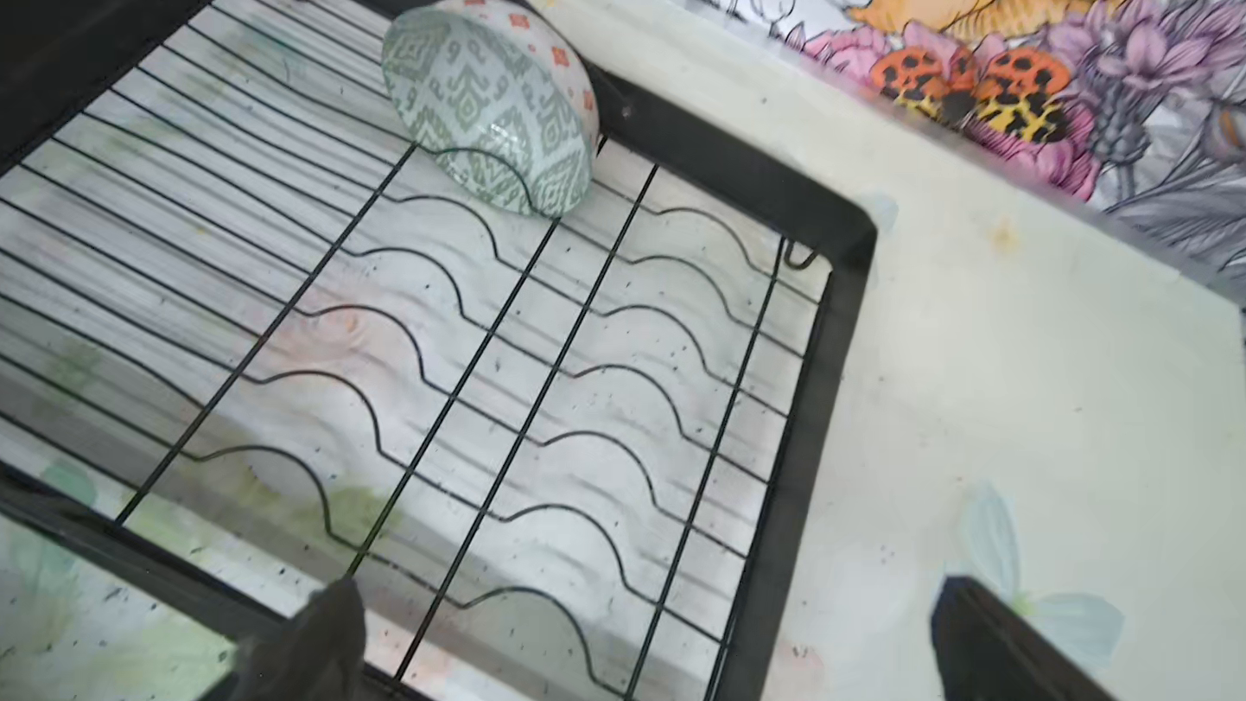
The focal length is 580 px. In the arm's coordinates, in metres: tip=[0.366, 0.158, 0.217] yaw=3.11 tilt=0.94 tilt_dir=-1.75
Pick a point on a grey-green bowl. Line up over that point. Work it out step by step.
Grey-green bowl: pixel (488, 108)
Spot straight below the gripper: (560, 596)
Offset right in the picture: about -0.059 m
Offset up in the picture: about 0.238 m
Picture right, in the arm's axes = (cos(yaw), sin(yaw)) = (cos(3.11), sin(3.11)) = (-1.000, 0.032)
Picture up, in the arm's axes = (-sin(yaw), cos(yaw)) = (-0.032, -1.000)
Move = offset right * picture right + offset up * picture up = -0.059 * (-1.000, 0.032) + 0.238 * (-0.032, -1.000) = (0.051, -0.240) m
Target = tip + move = (0.366, 0.158) + (0.051, -0.240) = (0.417, -0.082) m
Distance to move = sqrt(0.051^2 + (-0.240)^2) = 0.245 m
Already lined up (within 0.02 m)? 0.245 >= 0.02, so no
